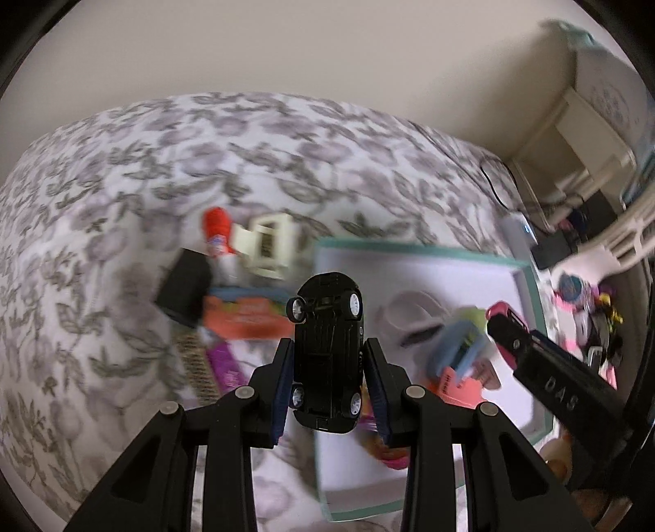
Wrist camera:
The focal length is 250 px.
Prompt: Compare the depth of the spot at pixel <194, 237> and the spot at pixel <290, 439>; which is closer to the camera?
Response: spot at pixel <290, 439>

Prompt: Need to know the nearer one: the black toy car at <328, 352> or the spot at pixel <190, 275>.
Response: black toy car at <328, 352>

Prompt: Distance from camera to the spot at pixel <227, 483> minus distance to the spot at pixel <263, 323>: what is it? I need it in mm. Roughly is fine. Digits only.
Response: -139

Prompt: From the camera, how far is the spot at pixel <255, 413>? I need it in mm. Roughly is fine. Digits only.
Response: 71

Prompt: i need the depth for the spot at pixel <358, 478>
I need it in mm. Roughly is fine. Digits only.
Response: 161

